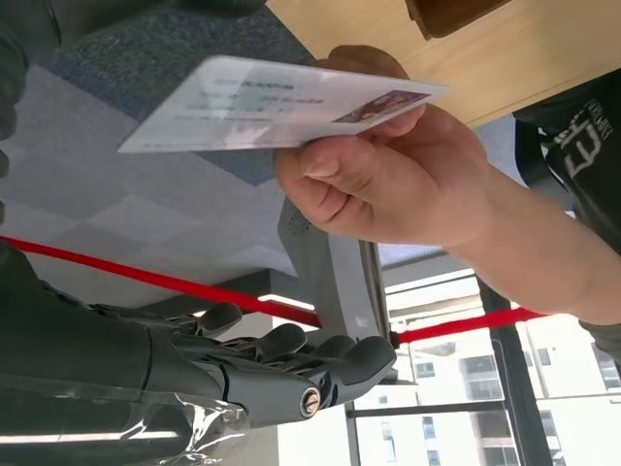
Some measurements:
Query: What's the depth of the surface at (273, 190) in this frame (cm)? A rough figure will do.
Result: 231 centimetres
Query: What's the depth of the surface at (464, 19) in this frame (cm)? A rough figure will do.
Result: 25 centimetres
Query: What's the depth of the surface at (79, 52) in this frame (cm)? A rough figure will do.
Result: 137 centimetres
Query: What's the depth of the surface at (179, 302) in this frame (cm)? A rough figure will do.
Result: 396 centimetres
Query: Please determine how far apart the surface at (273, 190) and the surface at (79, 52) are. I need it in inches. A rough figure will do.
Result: 46 inches
